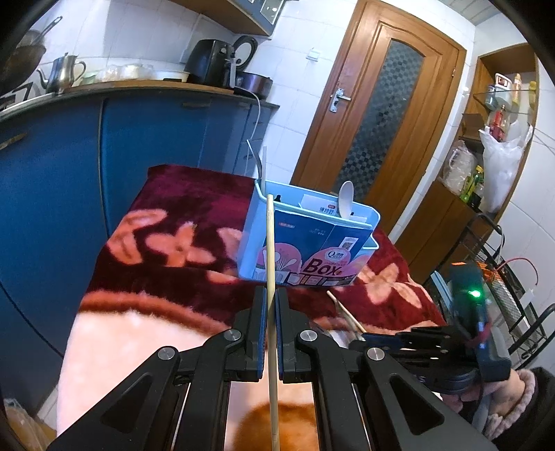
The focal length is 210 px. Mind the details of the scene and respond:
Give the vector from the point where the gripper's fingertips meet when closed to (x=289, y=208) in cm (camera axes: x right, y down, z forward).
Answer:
(1.7, -6.4, 8.2)

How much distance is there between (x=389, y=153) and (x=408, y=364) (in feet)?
4.791

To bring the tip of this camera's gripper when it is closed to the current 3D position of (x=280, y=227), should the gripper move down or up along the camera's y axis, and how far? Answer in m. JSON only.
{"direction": "up", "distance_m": 0.045}

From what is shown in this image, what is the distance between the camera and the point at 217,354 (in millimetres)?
66

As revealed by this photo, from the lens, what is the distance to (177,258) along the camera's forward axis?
0.273m

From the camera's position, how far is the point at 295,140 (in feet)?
4.582

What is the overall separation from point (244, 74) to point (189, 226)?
1211mm

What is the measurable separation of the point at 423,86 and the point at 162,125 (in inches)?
60.76

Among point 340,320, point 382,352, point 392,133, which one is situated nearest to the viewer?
point 382,352

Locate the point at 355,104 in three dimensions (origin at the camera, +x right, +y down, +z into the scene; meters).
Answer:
(0.538, -0.867, 1.124)

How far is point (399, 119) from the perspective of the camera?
108.5 cm

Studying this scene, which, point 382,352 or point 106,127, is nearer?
point 382,352

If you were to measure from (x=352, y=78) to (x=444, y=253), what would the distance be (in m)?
1.183

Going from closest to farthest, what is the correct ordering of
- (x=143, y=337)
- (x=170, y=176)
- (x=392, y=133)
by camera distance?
(x=143, y=337) < (x=170, y=176) < (x=392, y=133)

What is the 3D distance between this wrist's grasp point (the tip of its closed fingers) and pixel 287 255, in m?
0.116

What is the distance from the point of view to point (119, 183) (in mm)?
472

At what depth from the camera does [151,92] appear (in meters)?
0.405

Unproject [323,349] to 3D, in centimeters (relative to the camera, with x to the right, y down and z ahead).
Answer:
(1.8, 4.1, 6.9)

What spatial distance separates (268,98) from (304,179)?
660mm

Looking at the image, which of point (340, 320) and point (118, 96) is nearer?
point (340, 320)

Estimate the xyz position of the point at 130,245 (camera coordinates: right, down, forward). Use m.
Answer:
(-0.200, 0.011, 0.254)

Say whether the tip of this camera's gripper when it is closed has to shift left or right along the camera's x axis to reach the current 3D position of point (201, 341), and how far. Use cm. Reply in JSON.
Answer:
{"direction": "left", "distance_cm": 6.9}

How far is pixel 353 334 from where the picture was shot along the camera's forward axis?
0.784ft

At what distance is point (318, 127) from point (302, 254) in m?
1.317

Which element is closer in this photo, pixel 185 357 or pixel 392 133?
pixel 185 357

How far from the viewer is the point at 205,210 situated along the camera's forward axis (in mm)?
360

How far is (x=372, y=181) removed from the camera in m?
1.364
